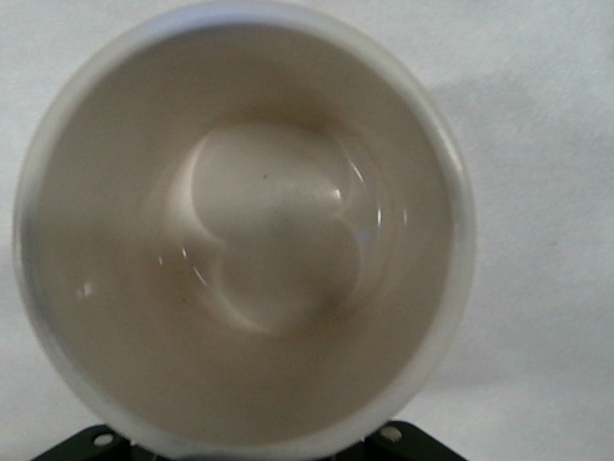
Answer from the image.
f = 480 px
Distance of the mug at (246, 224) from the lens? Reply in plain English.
Roughly 18.2cm from the viewpoint.
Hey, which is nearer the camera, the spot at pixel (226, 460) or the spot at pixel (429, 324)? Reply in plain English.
The nearer one is the spot at pixel (226, 460).
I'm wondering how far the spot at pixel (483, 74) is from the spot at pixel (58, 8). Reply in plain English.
~18.1cm
